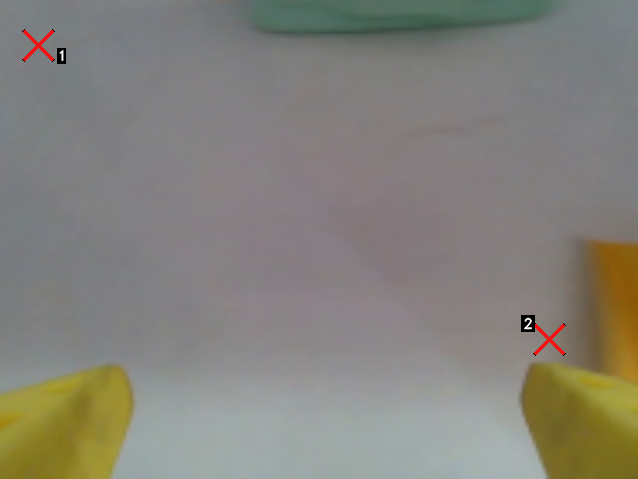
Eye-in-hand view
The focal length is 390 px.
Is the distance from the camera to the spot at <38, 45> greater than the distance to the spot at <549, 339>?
yes
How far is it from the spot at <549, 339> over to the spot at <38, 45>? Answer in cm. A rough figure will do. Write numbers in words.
forty-seven centimetres
